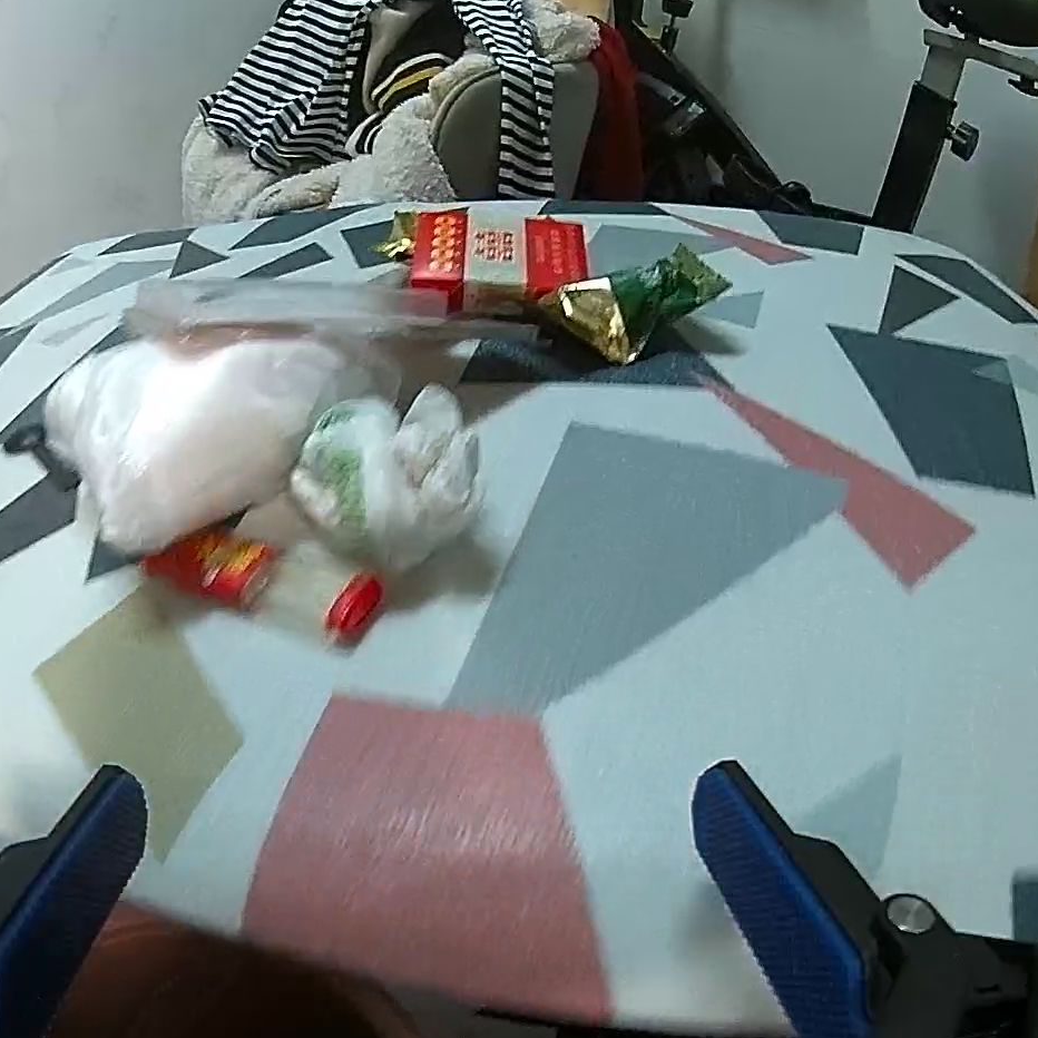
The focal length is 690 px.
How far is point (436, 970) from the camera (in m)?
0.13
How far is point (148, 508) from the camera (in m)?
0.19
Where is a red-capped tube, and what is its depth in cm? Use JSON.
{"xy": [266, 577], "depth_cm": 20.6}
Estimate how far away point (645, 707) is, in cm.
16.2
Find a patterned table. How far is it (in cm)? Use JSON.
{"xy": [812, 649], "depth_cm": 16.4}
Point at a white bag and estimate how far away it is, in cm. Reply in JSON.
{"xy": [188, 438], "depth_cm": 19.1}
